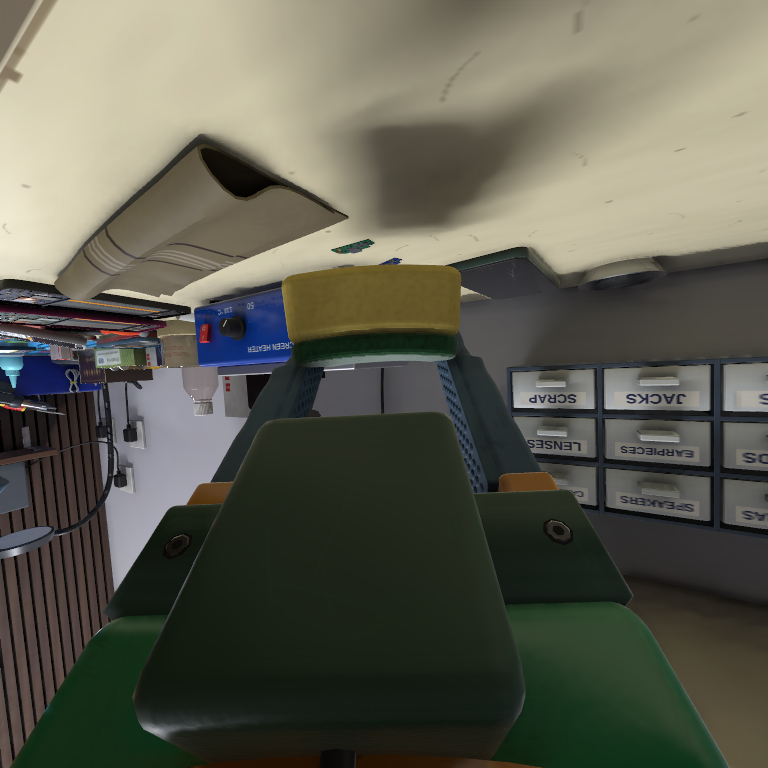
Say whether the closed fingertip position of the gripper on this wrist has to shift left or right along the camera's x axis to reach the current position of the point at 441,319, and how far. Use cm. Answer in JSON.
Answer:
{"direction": "right", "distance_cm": 2.2}

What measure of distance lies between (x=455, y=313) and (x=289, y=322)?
0.06 m

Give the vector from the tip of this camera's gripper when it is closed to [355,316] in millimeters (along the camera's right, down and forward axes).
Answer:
(-7, -1, -56)

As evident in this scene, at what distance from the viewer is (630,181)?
0.16 m

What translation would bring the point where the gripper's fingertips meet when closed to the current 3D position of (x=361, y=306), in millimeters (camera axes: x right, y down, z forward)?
(-5, -4, -56)

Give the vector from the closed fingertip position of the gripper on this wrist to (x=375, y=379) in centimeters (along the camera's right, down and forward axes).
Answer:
(-1.2, 1.5, 38.7)

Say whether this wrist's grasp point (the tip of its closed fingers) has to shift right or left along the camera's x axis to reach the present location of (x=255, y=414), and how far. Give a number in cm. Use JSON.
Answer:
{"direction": "left", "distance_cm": 4.0}

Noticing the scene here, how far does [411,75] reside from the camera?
0.10 meters

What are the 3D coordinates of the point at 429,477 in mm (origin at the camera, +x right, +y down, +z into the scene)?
(6, 12, 40)

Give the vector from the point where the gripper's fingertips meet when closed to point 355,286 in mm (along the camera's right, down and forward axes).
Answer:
(-7, -11, -56)

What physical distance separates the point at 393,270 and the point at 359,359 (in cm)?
3.9

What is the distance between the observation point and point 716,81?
0.343 ft

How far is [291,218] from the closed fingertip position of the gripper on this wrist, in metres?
0.08

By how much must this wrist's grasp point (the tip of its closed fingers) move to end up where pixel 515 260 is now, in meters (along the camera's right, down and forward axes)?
(0.106, -0.074, 0.085)

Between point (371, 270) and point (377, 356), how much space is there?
0.03 meters

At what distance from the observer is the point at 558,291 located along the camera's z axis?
0.41m

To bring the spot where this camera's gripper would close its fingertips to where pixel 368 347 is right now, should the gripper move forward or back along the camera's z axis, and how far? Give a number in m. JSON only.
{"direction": "back", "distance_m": 0.055}

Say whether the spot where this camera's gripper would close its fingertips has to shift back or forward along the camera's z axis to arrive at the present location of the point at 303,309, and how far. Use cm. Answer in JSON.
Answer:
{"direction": "back", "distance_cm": 5.5}

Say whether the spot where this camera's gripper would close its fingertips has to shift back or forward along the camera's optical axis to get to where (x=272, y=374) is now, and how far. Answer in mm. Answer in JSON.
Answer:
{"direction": "back", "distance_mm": 40}

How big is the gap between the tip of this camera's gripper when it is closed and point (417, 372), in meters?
0.35
